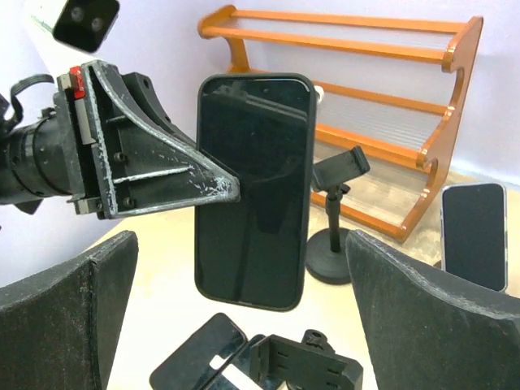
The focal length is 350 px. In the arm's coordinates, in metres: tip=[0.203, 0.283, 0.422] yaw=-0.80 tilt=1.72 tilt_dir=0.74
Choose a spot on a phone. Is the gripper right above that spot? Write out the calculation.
Phone: at (254, 191)
Spot straight below the gripper: (288, 365)
Gap right in the picture ≈ 0.000 m
Gap up in the picture ≈ 0.066 m
Picture right, in the arm's axes = (cos(yaw), sin(yaw)) = (cos(-0.80), sin(-0.80)) = (0.697, -0.717)
Picture up, in the arm's axes = (-sin(yaw), cos(yaw)) = (0.717, 0.697)
Move = gap right × picture right + gap up × picture up = 0.000 × (0.697, -0.717) + 0.066 × (0.717, 0.697) = (0.047, 0.046) m
Target = tip + move = (0.203, 0.283) + (0.047, 0.046) = (0.250, 0.329) m
Length of the move = √(0.047² + 0.046²) = 0.066 m
Lined up (within 0.02 m)? 0.066 ≥ 0.02, so no
